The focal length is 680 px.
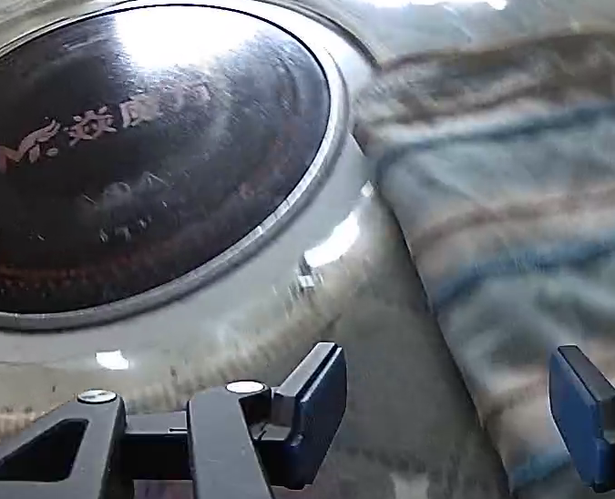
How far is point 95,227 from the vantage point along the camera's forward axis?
0.269 m

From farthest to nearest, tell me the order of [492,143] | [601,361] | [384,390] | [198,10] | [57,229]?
[198,10]
[57,229]
[492,143]
[384,390]
[601,361]

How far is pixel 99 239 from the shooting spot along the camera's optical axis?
0.264 metres

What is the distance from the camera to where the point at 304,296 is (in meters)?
0.234

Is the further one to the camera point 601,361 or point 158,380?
point 158,380

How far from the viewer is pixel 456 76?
26.7cm

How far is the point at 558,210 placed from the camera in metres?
0.219

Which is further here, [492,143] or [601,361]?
[492,143]

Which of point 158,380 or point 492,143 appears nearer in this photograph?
point 158,380

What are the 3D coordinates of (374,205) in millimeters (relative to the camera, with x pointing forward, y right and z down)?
(260, 26, -17)

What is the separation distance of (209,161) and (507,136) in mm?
126

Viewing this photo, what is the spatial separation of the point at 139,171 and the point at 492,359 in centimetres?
17.4

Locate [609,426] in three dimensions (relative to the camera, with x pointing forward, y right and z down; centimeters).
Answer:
(9.6, 4.6, 2.9)

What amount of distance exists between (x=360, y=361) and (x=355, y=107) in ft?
0.355

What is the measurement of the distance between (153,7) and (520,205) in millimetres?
270

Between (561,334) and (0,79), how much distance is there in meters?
0.322

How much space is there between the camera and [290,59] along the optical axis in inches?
13.27

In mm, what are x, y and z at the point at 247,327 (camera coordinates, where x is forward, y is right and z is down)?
(228, -21, 26)

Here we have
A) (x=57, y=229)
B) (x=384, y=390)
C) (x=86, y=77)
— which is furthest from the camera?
(x=86, y=77)

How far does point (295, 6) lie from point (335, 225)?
6.90 inches

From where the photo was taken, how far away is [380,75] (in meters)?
0.275

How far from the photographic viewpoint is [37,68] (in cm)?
35.3

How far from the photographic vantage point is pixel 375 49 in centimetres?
33.3
